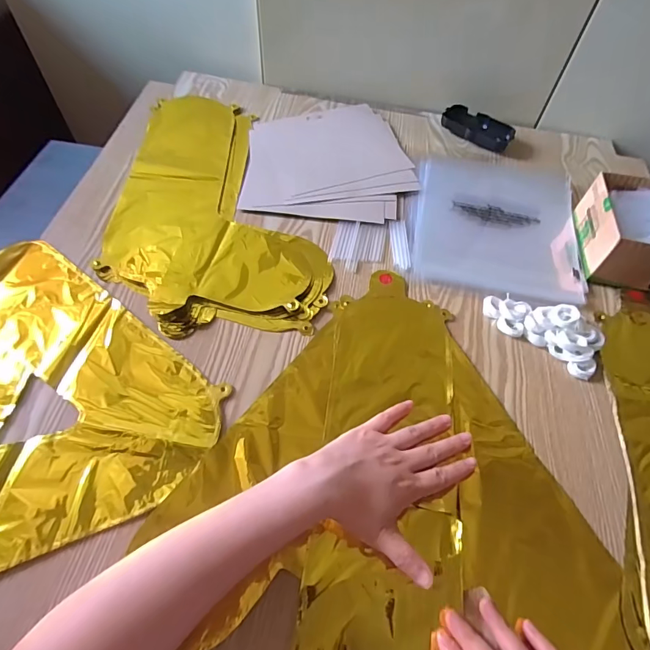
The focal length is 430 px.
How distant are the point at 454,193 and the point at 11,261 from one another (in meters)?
0.570

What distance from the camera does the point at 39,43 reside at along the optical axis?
2.799 feet

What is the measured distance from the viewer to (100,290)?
480 millimetres

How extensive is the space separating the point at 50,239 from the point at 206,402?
30.6 centimetres

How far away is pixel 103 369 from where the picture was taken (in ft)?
1.396

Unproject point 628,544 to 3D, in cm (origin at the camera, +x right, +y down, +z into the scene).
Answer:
(26.1, 18.8, 36.6)

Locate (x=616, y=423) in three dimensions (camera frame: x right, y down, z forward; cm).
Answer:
(29.0, 9.8, 42.3)

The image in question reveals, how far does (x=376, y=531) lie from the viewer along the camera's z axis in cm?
33.4

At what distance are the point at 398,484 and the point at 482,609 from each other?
0.352ft

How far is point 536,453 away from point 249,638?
0.293 meters

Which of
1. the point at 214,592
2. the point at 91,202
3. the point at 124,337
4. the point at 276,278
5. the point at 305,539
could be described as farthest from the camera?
the point at 91,202

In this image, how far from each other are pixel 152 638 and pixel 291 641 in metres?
0.100

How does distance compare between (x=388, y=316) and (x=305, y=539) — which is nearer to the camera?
(x=305, y=539)

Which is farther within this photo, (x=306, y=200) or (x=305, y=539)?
(x=306, y=200)

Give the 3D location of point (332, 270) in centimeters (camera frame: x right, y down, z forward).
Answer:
(0.8, -6.5, 51.3)

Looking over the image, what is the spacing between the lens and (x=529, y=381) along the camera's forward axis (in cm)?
44.6

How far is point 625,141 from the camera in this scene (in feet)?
2.342

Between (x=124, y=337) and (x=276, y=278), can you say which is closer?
(x=124, y=337)

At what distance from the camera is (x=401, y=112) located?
2.359ft

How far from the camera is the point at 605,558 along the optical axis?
0.355 metres

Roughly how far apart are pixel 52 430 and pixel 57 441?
0.017 meters

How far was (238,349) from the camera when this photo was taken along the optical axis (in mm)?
450

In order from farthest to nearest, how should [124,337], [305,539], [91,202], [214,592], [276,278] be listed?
[91,202] > [276,278] > [124,337] > [305,539] > [214,592]
